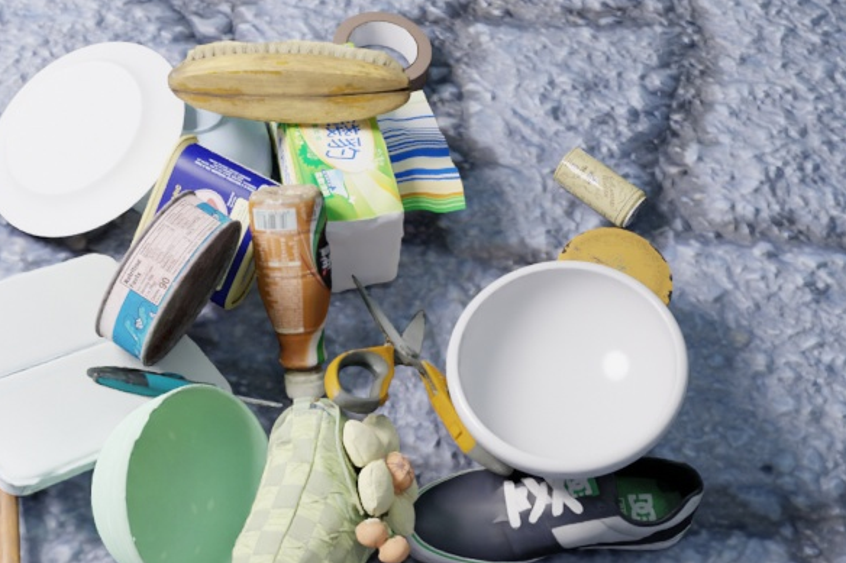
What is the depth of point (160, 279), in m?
0.97
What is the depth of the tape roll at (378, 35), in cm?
125.3
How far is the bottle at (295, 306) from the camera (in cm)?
103.3
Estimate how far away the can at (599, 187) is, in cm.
120.2
